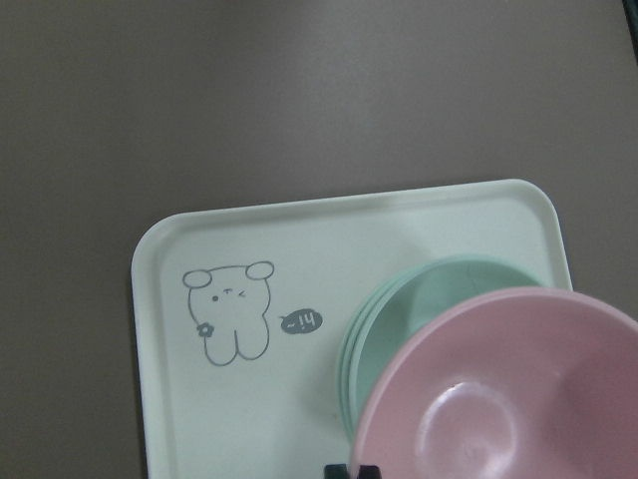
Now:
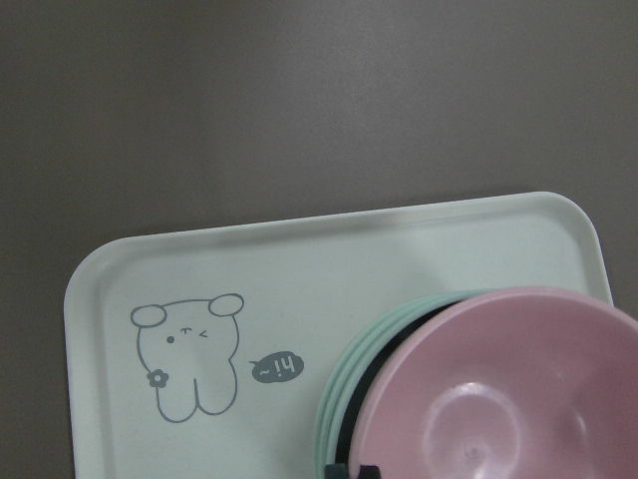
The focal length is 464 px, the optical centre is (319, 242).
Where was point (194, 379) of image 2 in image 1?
[235, 331]
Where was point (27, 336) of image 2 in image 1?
[97, 295]
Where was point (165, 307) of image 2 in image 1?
[211, 272]
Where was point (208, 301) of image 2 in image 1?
[245, 267]
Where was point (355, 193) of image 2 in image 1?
[363, 179]
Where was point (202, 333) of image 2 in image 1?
[241, 293]
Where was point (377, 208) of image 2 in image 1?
[380, 192]
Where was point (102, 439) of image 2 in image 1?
[162, 378]
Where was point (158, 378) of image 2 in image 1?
[205, 330]
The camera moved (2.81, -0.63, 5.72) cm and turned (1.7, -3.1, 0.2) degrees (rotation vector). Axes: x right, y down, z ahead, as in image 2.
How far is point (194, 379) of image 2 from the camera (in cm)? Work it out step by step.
In image 1: (235, 331)
Lens distortion: small
Without the rotation = (235, 331) rotated by (-1.7, 3.1, -0.2) degrees = (261, 345)
Shift in x = 261 - 194 = 67 px
Pixels from centre = 261 - 319 = -58 px
Depth = (focal length * move right - pixels from centre * move ahead) / shift = (464 * 2.81 - (-58) * 5.72) / 67 = (1303.84 - (-331.76)) / 67 = 1635.6 / 67 = 24.4 cm
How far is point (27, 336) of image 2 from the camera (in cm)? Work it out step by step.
In image 1: (97, 295)
Lens distortion: small
Without the rotation = (97, 295) rotated by (-1.7, 3.1, -0.2) degrees = (127, 308)
Shift in x = 127 - 27 = 100 px
Pixels from centre = 127 - 319 = -192 px
Depth = (focal length * move right - pixels from centre * move ahead) / shift = (464 * 2.81 - (-192) * 5.72) / 100 = (1303.84 - (-1098.24)) / 100 = 2402.08 / 100 = 24.0 cm
